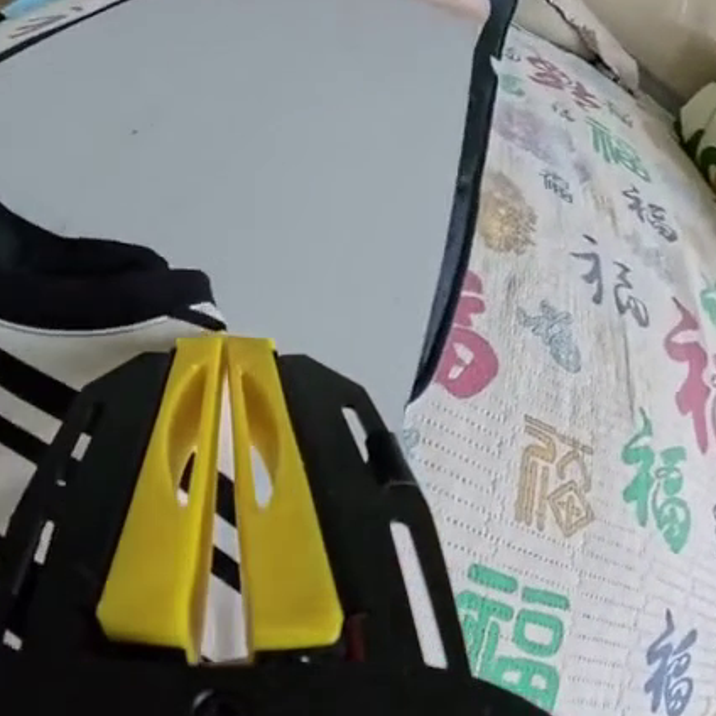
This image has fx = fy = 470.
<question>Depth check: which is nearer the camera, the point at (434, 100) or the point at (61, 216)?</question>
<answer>The point at (61, 216).</answer>
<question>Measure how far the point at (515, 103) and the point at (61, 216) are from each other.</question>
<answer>Approximately 0.725 metres.</answer>
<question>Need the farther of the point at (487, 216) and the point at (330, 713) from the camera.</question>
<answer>The point at (487, 216).</answer>
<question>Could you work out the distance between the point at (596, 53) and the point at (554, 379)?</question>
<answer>Approximately 1.182 metres.</answer>
